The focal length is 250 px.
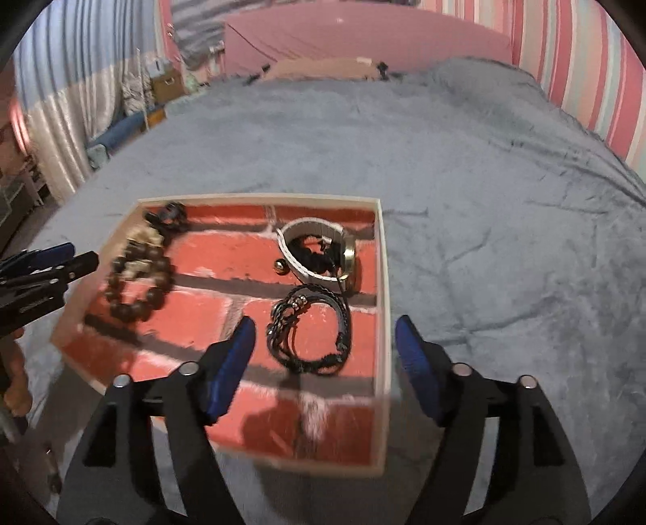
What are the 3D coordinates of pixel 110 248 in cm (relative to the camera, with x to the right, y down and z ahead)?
(-27.5, -1.1, 23.5)

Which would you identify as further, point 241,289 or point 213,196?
point 213,196

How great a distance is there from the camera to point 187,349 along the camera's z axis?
17.7 centimetres

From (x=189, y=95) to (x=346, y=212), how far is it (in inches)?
76.02

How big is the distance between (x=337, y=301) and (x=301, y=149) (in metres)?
0.318

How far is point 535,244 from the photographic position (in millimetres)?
237

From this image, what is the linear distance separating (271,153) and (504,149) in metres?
0.520

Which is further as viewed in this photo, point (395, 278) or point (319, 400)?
point (395, 278)

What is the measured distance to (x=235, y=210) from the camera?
0.917 ft

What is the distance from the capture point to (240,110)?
2.177ft

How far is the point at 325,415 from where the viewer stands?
0.474ft

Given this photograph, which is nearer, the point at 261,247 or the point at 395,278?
the point at 395,278

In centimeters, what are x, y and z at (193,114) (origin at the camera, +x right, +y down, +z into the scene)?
(-47.2, -51.7, 71.1)

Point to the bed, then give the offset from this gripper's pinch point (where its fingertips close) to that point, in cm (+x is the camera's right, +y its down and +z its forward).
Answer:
(485, 202), offset (23.5, -11.6, 17.3)

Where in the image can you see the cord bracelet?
(313, 331)

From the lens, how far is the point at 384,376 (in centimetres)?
13.7

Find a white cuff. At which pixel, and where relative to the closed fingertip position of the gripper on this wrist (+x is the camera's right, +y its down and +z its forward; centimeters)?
(311, 250), offset (-1.1, -4.2, 9.2)

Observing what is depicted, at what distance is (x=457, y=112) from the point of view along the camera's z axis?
2.106ft

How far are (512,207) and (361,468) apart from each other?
378mm

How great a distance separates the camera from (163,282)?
0.679ft
